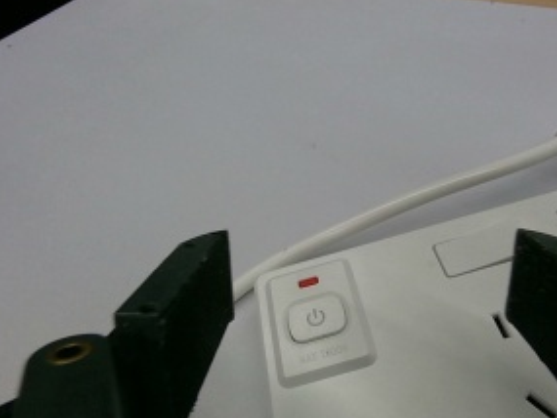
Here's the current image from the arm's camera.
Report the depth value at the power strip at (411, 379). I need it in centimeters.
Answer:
11.7 cm
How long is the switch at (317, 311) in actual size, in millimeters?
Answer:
18 mm
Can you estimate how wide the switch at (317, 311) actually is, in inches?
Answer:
0.5 in
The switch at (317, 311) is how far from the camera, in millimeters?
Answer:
133 mm
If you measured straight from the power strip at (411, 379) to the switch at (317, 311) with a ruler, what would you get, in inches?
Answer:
1.4 in
